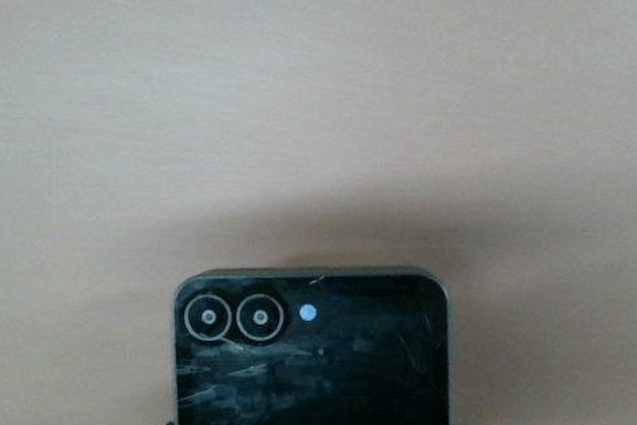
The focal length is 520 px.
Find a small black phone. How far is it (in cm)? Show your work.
Location: (311, 372)
Edge pixels: (176, 418), (447, 414)
Apparent span = √((447 - 176)² + (418 - 414)²) = 271 px
True span ≈ 7.0 cm
Depth = focal length × true span / apparent span = 520 × 7.0 / 271 = 13.4 cm
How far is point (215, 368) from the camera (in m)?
0.13
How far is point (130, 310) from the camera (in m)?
0.20
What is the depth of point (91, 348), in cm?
20.4
